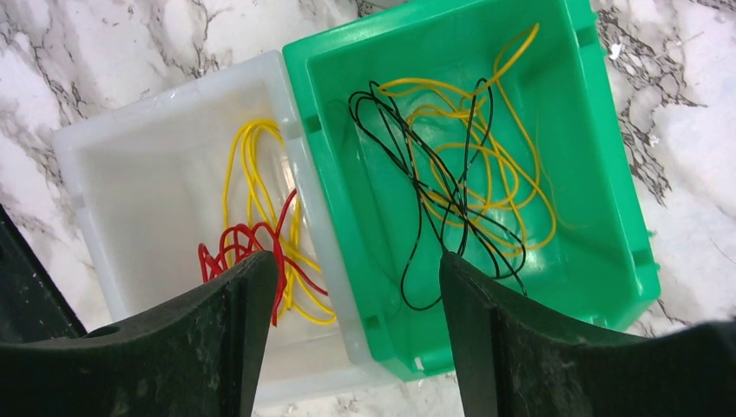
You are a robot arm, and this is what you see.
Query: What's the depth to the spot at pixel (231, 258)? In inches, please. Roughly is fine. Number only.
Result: 9
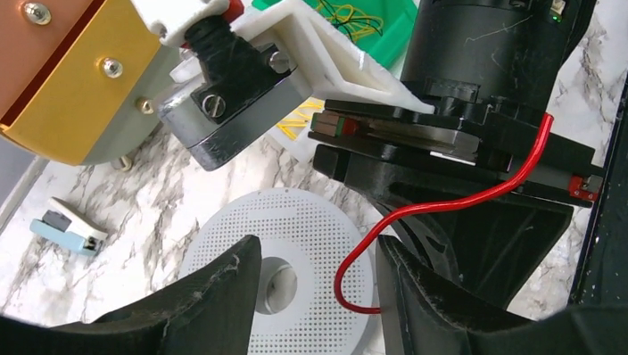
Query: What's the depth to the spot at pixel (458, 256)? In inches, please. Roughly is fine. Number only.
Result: 6
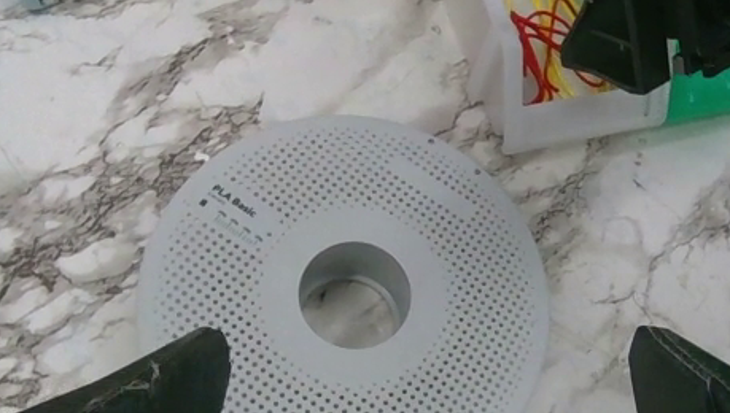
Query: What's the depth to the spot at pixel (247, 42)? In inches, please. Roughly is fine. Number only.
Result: 19
